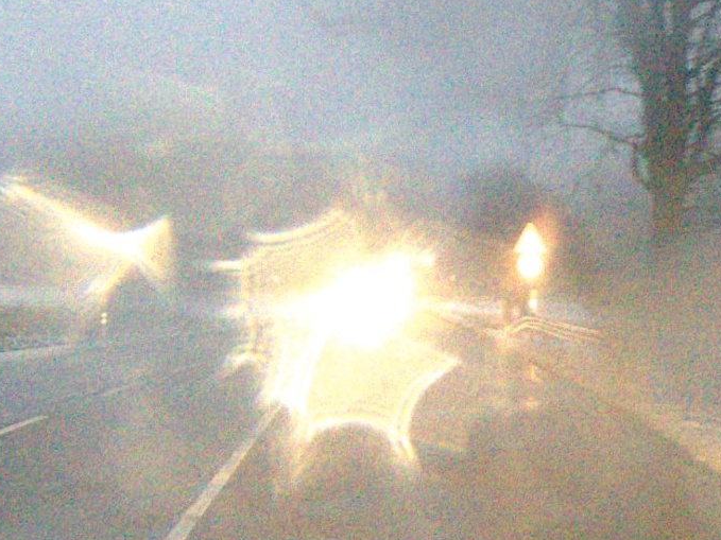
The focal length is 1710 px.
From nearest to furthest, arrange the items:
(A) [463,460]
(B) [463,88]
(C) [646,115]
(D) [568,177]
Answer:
(A) [463,460] → (C) [646,115] → (B) [463,88] → (D) [568,177]

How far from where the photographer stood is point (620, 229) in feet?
149

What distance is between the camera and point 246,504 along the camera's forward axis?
1174 centimetres

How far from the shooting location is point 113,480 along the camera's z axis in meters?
13.2

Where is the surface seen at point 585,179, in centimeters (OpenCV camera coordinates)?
(599, -230, 4542)

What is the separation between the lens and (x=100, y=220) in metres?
45.4

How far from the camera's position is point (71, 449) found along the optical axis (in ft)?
50.9

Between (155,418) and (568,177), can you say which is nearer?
(155,418)

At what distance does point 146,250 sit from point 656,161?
2079 centimetres

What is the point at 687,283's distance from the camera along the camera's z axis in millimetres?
28793

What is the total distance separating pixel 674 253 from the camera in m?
28.5

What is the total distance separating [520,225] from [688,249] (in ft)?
57.0

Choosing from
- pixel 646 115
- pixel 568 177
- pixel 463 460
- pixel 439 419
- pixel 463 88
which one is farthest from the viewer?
pixel 568 177

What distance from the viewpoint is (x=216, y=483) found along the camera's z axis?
1291 centimetres

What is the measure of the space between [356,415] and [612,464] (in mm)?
5590

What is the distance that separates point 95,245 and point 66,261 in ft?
2.62

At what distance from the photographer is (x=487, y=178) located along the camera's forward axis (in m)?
45.8

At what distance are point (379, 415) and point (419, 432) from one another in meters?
2.38

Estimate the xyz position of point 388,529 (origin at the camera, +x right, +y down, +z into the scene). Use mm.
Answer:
(173, 1496, 10430)

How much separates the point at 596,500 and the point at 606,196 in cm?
3422

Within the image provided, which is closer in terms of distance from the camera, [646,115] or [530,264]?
[646,115]

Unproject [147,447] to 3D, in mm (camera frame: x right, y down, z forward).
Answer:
(-1864, 1489, 15473)

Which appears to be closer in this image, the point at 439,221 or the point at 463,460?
the point at 463,460
